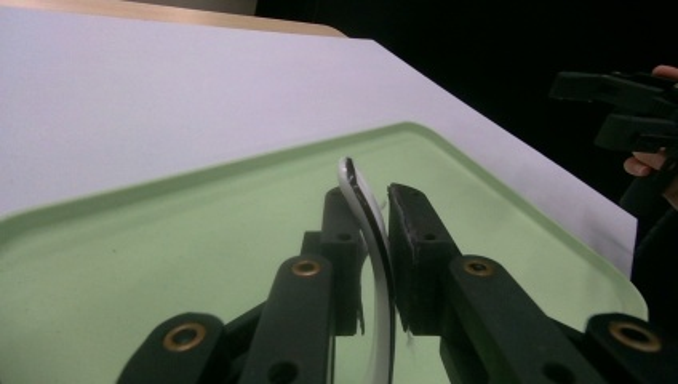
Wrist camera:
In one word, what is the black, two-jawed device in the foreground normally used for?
Gripping
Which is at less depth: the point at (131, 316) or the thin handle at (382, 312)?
The thin handle at (382, 312).
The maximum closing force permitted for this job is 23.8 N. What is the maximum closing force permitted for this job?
The maximum permitted closing force is 23.8 N.
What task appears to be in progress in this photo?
A thin, curved object is being held between two black jaws over a green tray.
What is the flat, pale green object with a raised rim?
A tray
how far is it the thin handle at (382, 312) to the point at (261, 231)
Approximately 131 mm.
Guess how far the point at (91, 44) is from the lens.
Approximately 284 mm.
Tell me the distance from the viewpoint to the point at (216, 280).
Approximately 170 mm.
